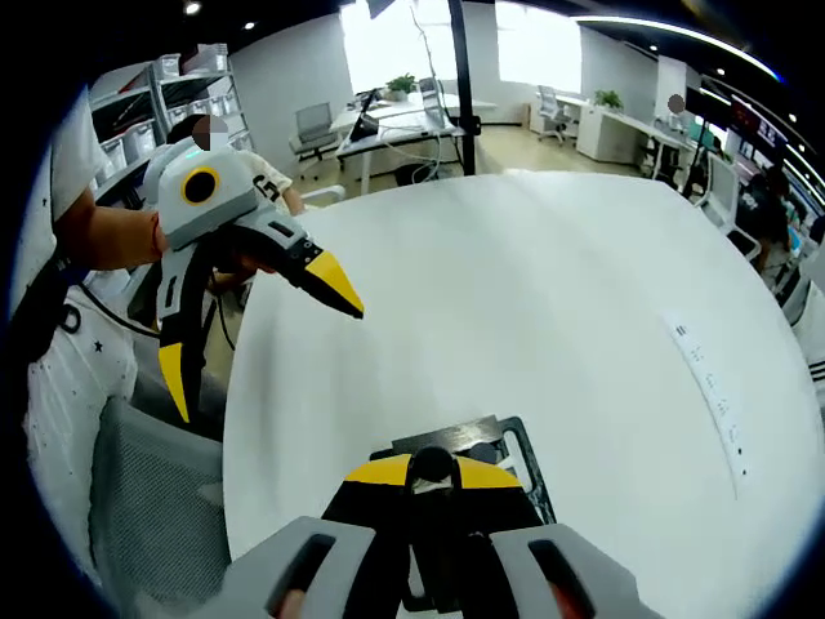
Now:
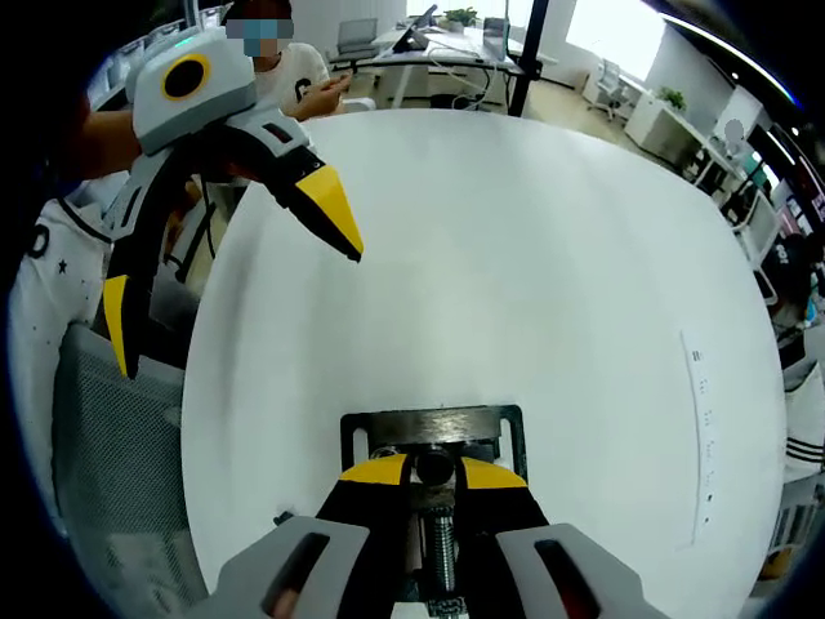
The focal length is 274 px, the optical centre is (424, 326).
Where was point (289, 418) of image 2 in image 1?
[324, 463]
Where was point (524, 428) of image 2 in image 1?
[527, 433]
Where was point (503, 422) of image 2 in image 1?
[508, 433]
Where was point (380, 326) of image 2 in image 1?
[390, 376]
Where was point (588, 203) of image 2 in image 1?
[547, 234]
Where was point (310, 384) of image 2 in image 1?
[339, 432]
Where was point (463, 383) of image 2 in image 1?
[467, 407]
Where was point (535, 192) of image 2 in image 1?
[499, 239]
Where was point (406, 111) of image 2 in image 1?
[375, 194]
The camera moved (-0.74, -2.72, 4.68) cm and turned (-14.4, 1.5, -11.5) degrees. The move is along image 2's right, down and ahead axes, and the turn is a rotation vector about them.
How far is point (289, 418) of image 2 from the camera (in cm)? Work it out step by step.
In image 1: (324, 463)
Lens distortion: too large to triangulate
Depth ≈ 19.6 cm
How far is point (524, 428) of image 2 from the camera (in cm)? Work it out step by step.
In image 1: (527, 433)
Lens distortion: too large to triangulate
Depth ≈ 19.5 cm
